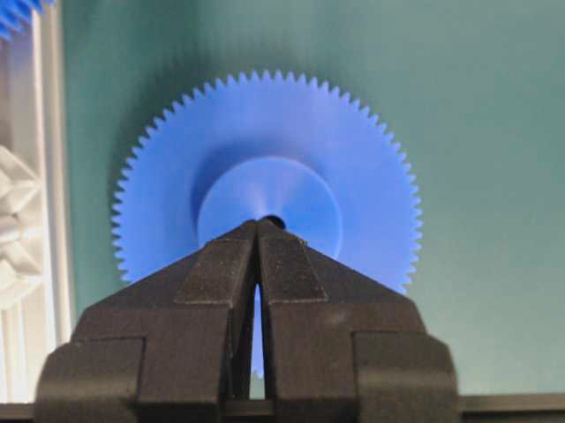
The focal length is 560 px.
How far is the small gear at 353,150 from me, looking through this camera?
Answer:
0.230 metres
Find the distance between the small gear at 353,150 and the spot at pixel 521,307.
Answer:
0.107 metres
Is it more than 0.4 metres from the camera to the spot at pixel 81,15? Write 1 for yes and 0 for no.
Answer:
0
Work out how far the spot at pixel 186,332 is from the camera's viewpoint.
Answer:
0.090 metres
